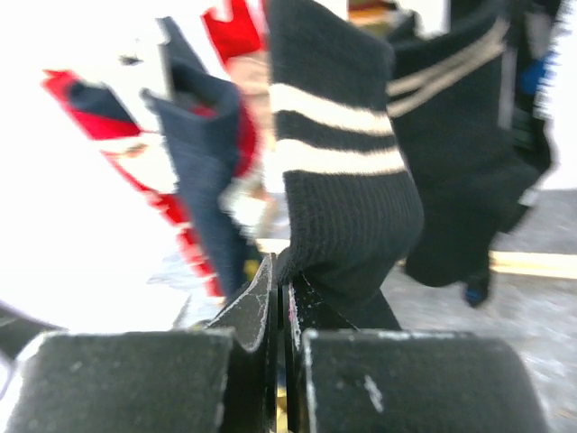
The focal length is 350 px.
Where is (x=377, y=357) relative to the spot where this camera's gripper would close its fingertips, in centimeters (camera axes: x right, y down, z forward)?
(1.0, -0.8, -11.6)

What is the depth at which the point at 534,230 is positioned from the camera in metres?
0.543

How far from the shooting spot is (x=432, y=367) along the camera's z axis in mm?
32

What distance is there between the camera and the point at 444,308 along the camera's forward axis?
0.519 metres

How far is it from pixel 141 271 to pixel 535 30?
88.7 cm

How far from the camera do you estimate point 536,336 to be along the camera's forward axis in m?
0.450

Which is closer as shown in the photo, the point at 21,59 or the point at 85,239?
the point at 21,59

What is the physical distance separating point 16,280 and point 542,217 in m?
0.945

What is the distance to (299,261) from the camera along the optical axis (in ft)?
0.380

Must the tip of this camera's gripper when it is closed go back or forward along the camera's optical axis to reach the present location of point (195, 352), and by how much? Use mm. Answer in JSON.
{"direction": "back", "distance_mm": 116}

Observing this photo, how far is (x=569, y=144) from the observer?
52.7 cm

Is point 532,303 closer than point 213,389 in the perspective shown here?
No

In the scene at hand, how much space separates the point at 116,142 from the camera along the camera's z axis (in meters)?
0.217

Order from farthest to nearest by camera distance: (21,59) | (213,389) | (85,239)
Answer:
1. (85,239)
2. (21,59)
3. (213,389)

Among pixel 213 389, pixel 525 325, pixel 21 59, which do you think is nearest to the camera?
pixel 213 389

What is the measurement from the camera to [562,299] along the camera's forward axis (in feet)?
1.526

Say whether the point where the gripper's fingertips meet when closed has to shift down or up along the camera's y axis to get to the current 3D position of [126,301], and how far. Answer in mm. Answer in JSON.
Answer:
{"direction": "down", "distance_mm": 153}

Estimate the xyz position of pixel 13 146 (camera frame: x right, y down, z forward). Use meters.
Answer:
(-0.523, -0.136, 0.669)

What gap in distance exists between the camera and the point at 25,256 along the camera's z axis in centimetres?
68.9

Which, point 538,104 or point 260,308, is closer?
point 260,308

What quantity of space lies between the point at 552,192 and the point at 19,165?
96.3cm

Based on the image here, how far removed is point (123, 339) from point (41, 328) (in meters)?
0.255

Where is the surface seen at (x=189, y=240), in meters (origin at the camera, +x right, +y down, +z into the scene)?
(-0.091, 0.022, 0.332)

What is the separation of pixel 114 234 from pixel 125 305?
211 mm

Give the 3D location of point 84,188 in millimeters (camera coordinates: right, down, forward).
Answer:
(-453, -63, 782)

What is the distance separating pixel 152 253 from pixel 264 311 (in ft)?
2.904

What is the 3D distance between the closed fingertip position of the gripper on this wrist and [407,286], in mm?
469
